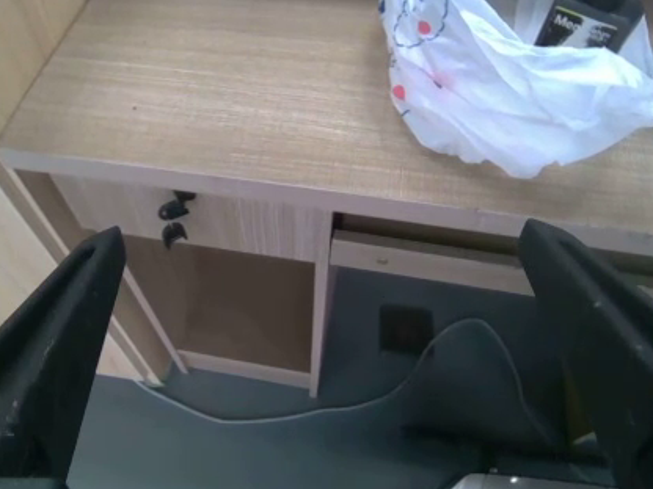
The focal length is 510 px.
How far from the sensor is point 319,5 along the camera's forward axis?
543 millimetres

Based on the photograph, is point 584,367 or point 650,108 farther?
point 650,108

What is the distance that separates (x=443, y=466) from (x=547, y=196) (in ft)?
2.245

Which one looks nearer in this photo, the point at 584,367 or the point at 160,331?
the point at 584,367

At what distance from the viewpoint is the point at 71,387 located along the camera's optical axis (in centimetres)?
9.1

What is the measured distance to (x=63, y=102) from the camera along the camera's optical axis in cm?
45.4

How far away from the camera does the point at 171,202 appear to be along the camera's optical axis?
45.1 cm

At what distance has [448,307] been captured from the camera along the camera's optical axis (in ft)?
3.664

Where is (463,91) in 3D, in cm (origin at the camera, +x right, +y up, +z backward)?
(9.9, 11.2, -39.1)

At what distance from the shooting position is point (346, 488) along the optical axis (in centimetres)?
91.3

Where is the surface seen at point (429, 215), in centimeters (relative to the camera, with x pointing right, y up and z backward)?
(8.2, 2.3, -42.9)

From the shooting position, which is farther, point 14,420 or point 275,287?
point 275,287

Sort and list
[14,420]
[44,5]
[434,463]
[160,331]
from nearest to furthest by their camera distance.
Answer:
[14,420] → [44,5] → [160,331] → [434,463]

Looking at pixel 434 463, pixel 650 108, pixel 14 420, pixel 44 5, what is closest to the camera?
pixel 14 420

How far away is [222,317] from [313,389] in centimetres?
21.7

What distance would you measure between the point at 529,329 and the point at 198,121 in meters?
0.890

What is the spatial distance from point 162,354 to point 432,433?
0.531 metres

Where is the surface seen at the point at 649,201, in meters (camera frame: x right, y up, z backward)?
(0.254, 0.034, -0.436)

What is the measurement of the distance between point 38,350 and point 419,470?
967 millimetres

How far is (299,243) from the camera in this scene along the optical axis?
510mm

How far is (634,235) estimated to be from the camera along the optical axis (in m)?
0.435

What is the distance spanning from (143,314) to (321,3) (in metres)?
0.541

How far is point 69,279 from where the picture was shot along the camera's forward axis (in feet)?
0.334
